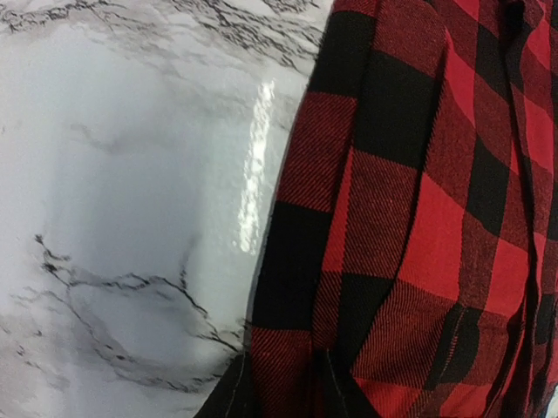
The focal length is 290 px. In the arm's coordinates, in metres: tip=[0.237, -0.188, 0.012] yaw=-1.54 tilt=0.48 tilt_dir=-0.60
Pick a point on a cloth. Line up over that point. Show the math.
Cloth: at (405, 298)
Spot straight below the gripper: (287, 367)
Gap right in the picture ≈ 0.047 m
Gap up in the picture ≈ 0.020 m
Picture right, in the arm's axes = (cos(yaw), sin(yaw)) = (cos(-1.54), sin(-1.54)) = (0.031, -1.000)
Picture up, in the arm's axes = (-sin(yaw), cos(yaw)) = (1.000, 0.031)
Move = gap right × picture right + gap up × picture up = 0.047 × (0.031, -1.000) + 0.020 × (1.000, 0.031) = (0.021, -0.046) m
Goal = tip + move = (0.237, -0.188) + (0.021, -0.046) = (0.258, -0.234) m
Distance to move = √(0.021² + (-0.046)²) = 0.051 m
Lined up already (within 0.02 m)? 0.051 ≥ 0.02, so no
